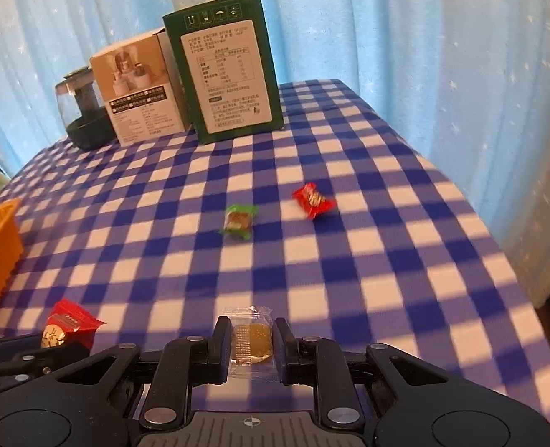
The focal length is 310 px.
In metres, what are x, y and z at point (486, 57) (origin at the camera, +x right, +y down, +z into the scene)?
(0.479, -0.382, 0.506)

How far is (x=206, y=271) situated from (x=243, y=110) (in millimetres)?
257

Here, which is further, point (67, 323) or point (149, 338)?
point (149, 338)

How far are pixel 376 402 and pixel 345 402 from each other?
0.058 ft

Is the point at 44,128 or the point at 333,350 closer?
the point at 333,350

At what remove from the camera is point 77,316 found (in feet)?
0.563

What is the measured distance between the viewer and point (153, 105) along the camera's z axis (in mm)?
475

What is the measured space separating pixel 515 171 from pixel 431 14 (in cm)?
50.6

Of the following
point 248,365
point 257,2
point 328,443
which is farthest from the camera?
point 257,2

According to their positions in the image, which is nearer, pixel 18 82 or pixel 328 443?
pixel 328 443

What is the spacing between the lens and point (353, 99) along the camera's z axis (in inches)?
20.17

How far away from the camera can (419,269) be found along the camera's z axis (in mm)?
231

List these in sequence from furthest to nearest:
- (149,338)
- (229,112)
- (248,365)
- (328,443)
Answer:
(229,112)
(149,338)
(248,365)
(328,443)

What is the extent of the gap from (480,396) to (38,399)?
10.2 cm

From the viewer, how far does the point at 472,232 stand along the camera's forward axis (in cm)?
25.0

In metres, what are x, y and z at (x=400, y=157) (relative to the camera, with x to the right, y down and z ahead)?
(0.149, -0.080, 0.346)

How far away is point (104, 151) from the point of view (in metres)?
0.526

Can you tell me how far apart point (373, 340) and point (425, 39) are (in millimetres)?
664

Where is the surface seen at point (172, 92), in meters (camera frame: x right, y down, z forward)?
(-0.164, -0.218, 0.464)

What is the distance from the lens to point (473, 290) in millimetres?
206

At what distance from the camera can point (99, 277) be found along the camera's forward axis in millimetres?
271

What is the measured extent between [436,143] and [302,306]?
68.8 centimetres

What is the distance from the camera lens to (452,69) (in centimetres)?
57.0
